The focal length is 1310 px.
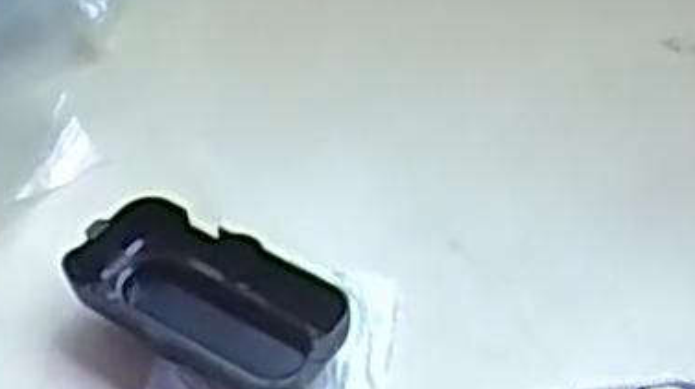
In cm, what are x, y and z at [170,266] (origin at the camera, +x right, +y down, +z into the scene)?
(-6.9, 2.8, 50.9)

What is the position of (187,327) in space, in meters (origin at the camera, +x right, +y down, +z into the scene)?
(-0.061, 0.050, 0.497)

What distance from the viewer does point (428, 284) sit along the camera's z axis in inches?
20.24

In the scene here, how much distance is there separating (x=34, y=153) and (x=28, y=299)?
0.077m

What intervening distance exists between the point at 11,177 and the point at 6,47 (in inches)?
2.33

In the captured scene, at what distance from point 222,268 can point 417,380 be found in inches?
3.40

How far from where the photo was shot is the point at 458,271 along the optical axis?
1.708 ft

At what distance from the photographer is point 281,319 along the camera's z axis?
0.484m

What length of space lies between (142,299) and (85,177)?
8.5 centimetres

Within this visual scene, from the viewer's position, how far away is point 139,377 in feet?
1.599

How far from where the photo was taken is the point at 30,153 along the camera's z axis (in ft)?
1.861

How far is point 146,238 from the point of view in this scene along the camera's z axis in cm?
51.5

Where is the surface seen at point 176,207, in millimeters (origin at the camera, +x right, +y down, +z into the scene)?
(-67, 5, 514)

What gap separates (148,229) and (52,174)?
0.077 m

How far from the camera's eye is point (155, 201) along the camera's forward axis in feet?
1.694

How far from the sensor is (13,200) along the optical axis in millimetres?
557

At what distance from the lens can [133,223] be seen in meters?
0.517
